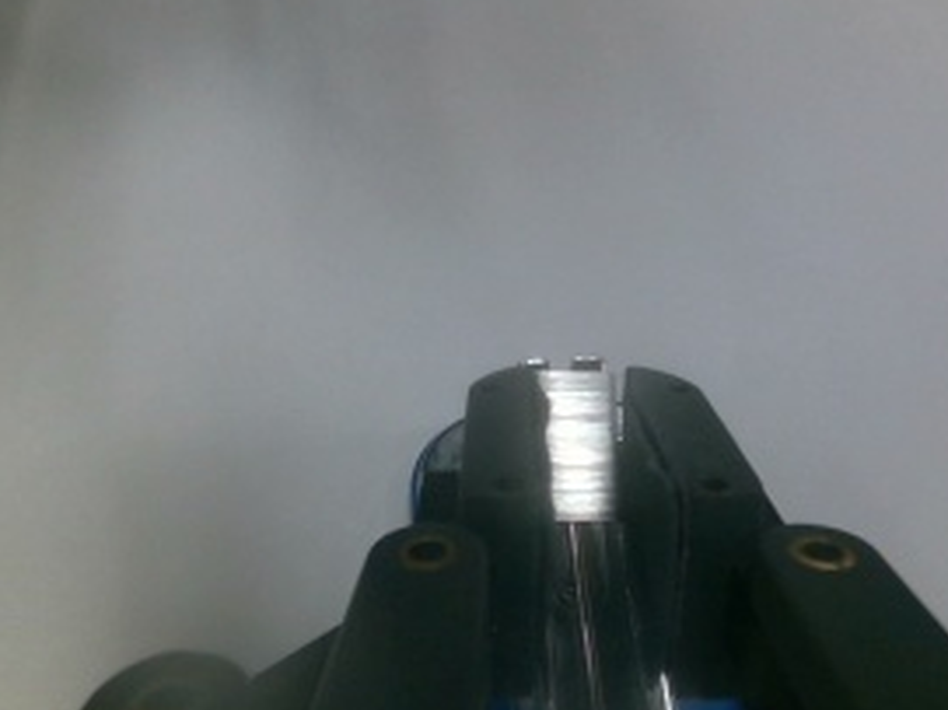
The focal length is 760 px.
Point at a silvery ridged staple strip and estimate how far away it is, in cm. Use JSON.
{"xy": [578, 389], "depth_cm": 9.9}
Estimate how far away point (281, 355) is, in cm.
17.6
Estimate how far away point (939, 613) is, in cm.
14.5
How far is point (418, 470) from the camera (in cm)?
15.8
